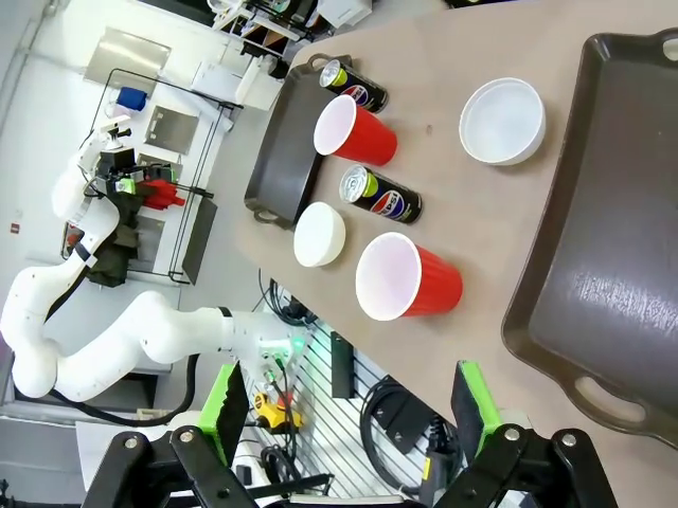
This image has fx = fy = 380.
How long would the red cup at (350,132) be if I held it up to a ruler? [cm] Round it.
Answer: 13
